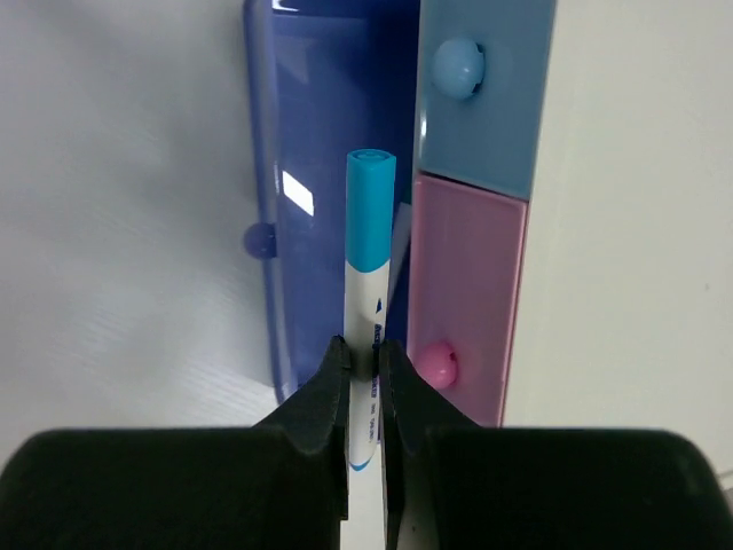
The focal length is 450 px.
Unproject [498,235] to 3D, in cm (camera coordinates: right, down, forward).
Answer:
(3.9, -1.4, 14.1)

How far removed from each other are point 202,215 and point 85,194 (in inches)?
2.20

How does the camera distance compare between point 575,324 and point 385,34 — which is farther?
point 385,34

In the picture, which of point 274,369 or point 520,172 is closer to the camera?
point 520,172

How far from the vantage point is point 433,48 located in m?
0.168

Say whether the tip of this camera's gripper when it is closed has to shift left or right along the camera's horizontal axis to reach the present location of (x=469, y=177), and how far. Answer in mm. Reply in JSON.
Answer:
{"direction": "right", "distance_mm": 35}

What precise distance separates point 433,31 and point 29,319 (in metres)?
0.242

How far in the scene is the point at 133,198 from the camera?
23.2 centimetres

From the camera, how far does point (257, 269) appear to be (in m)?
0.268

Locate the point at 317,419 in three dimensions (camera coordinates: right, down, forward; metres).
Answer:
(-0.010, 0.025, 0.080)

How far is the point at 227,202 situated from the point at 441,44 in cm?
14.3

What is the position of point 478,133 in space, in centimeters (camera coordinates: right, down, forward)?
(3.4, -4.8, 14.8)

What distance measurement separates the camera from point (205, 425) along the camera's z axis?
290 mm

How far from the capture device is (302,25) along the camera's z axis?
0.765ft

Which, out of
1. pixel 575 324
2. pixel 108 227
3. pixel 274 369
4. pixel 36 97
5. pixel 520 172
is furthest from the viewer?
pixel 274 369

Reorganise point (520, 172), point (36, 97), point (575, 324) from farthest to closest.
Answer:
1. point (36, 97)
2. point (575, 324)
3. point (520, 172)

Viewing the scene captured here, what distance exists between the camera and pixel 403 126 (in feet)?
0.885

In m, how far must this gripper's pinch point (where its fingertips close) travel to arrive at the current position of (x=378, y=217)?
0.053

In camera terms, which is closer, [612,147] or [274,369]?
[612,147]

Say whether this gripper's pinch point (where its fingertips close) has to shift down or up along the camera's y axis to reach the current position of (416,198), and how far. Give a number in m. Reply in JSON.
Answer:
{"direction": "up", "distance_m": 0.056}

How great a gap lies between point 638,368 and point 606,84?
0.107m

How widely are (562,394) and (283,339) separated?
0.590 ft

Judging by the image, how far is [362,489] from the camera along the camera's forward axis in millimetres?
361

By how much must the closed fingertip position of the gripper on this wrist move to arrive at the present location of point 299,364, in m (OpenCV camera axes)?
(-0.047, 0.034, 0.151)

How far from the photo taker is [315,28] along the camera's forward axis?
235 millimetres

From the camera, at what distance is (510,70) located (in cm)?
13.0

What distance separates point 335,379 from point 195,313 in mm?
186
